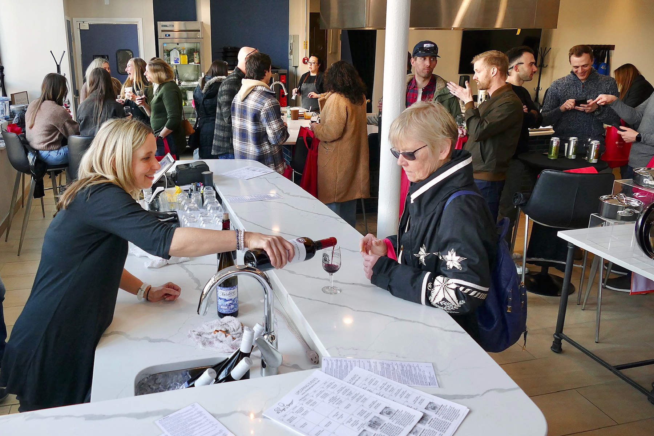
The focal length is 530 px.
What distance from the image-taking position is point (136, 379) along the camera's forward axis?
1621 mm

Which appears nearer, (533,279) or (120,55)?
(533,279)

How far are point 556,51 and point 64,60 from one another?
29.8 feet

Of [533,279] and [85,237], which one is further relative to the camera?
[533,279]

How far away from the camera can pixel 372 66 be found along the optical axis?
997cm

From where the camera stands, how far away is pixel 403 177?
4.21 meters

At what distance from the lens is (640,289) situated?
294 centimetres

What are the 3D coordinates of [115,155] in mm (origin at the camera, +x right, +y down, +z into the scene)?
(-725, -213, 1812)

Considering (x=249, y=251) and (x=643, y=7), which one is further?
(x=643, y=7)

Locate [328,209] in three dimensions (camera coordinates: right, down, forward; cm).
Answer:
(1, -5, 283)

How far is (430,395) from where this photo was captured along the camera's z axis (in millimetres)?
1320

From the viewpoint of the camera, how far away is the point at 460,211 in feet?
5.55

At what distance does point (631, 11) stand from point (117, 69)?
9346 millimetres

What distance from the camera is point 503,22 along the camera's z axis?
3.88 m

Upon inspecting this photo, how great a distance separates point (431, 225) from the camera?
178 cm

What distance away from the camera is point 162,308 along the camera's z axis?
6.70 feet

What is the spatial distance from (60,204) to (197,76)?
8751 millimetres

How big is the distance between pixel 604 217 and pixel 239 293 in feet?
6.93

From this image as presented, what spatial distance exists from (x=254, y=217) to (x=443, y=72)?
8957 mm

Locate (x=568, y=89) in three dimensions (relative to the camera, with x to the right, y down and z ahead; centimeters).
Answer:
(212, -113, 464)

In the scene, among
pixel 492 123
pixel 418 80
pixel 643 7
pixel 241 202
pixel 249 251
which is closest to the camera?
pixel 249 251

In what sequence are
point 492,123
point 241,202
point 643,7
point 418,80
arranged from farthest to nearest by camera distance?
point 643,7 → point 418,80 → point 492,123 → point 241,202

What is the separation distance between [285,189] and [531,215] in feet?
5.77
